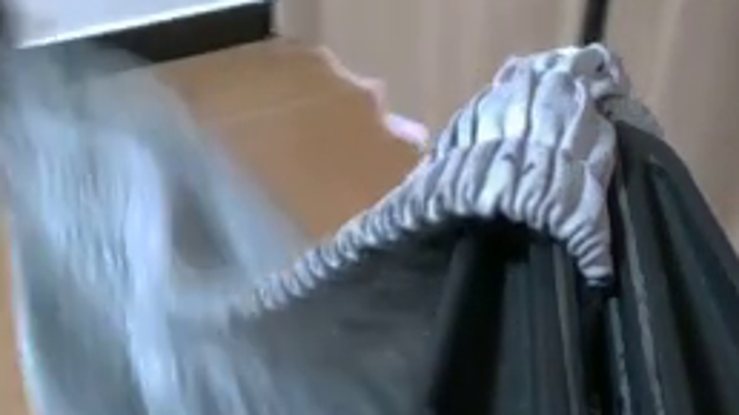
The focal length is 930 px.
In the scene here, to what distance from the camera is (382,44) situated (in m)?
1.498

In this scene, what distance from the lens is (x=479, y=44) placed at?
127.1 cm

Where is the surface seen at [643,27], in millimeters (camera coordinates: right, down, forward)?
(322, -213, 1058)

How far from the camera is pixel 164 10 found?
2.047 m

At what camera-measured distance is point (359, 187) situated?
1.608m

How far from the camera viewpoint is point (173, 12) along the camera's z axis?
2.062 meters

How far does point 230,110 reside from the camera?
1818mm

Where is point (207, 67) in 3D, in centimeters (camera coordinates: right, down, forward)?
(-31.7, -28.4, 193.5)

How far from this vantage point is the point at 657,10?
1029mm

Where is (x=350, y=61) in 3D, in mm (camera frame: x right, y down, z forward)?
(-27, -252, 1620)

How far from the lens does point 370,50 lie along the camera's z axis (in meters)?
1.543

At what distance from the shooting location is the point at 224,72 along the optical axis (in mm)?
1910
